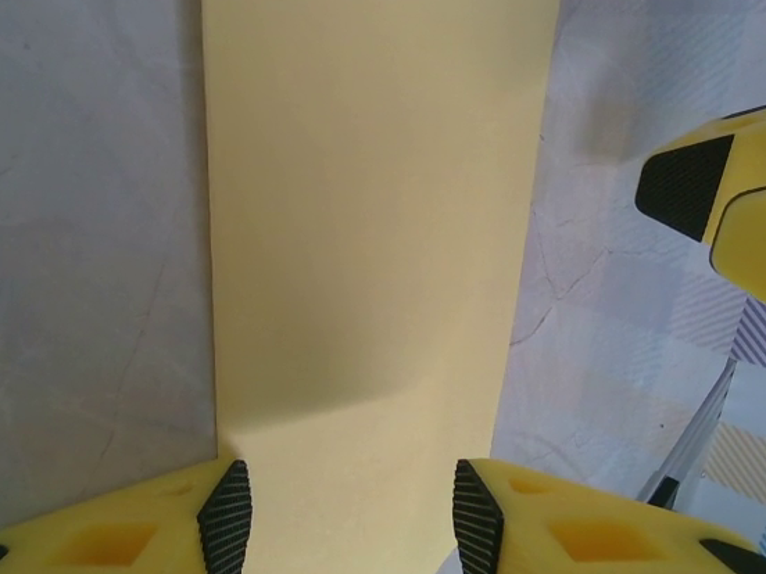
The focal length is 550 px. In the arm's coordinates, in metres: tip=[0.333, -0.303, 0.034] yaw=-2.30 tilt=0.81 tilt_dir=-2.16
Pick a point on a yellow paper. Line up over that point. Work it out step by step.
Yellow paper: pixel (375, 74)
Where the gripper would land: (291, 448)
Offset right in the picture: about 0.020 m
Offset up in the picture: about 0.066 m
Picture right, in the arm's axes = (cos(yaw), sin(yaw)) = (cos(-2.30), sin(-2.30)) = (-0.666, -0.746)
Picture up, in the arm's axes = (-sin(yaw), cos(yaw)) = (0.746, -0.666)
Move = offset right * picture right + offset up * picture up = 0.020 * (-0.666, -0.746) + 0.066 * (0.746, -0.666) = (0.036, -0.059) m
New position = tip + move = (0.333, -0.303) + (0.036, -0.059) = (0.369, -0.362) m
Distance to move = sqrt(0.036^2 + (-0.059)^2) = 0.069 m
Lined up already (within 0.02 m)? 0.069 >= 0.02, so no
